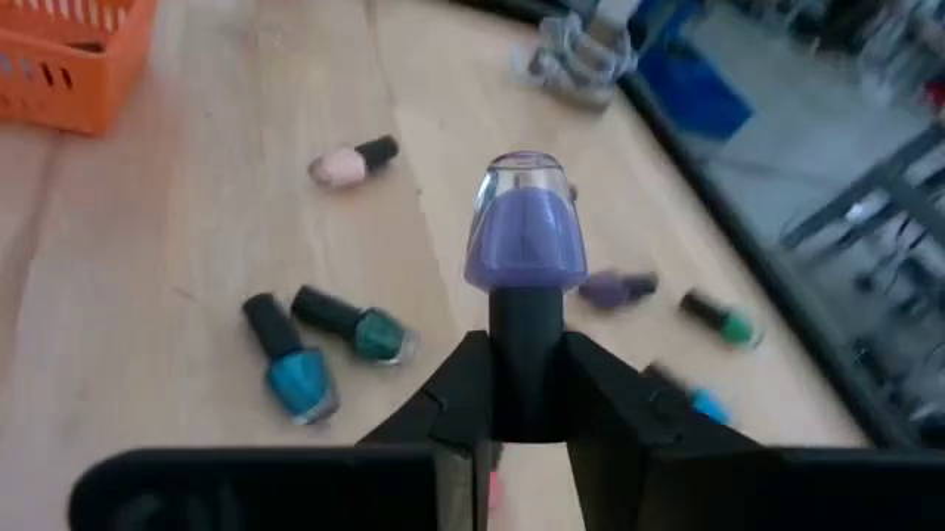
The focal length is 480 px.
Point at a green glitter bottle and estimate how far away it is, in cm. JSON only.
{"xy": [381, 341], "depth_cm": 22.4}
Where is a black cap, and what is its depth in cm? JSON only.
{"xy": [276, 334], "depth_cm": 20.7}
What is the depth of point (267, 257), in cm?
24.3
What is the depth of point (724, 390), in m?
0.318
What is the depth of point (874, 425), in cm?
34.2
